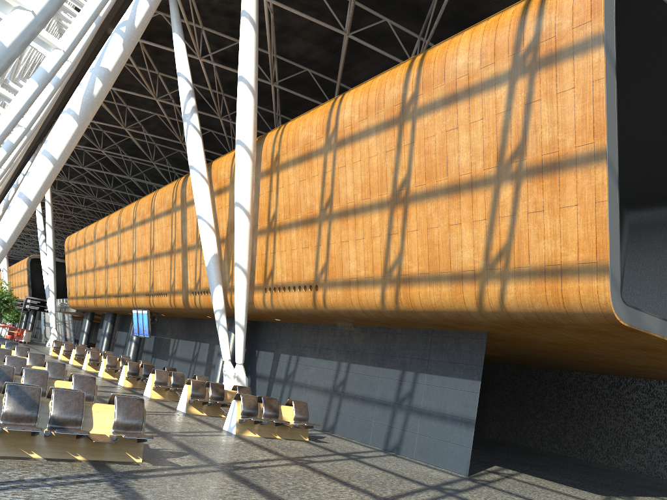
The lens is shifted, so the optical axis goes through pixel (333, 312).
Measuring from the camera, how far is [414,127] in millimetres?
11205

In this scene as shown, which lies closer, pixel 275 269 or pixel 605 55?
pixel 605 55

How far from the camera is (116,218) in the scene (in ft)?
96.5

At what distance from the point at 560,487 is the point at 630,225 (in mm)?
11020

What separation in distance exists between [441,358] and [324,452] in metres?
3.44

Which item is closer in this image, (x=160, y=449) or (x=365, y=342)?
(x=160, y=449)

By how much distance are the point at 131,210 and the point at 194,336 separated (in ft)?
23.1

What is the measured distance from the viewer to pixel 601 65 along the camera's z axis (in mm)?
8073

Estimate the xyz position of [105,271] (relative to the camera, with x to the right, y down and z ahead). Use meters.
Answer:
(-12.68, -2.25, 31.90)

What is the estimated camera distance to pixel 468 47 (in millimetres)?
10054

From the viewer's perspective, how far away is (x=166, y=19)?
2656 cm

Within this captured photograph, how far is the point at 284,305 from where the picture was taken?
52.0ft

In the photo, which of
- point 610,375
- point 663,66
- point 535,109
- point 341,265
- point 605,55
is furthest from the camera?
point 610,375

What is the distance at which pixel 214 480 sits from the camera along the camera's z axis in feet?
25.2

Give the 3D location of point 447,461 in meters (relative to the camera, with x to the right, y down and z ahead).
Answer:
(2.45, 3.22, 12.36)

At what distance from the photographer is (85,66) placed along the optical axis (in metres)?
27.7

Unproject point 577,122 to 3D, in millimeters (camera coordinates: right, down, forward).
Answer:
(3574, -2779, 8414)

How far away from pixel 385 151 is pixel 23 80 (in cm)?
1188

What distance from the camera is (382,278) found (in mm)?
12279

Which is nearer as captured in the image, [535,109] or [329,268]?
[535,109]

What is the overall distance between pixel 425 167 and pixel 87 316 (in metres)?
35.3

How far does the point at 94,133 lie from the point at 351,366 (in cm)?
3497

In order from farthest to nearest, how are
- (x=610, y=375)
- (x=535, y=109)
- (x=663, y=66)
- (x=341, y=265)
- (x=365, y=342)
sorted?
(x=610, y=375) > (x=365, y=342) > (x=341, y=265) > (x=663, y=66) > (x=535, y=109)
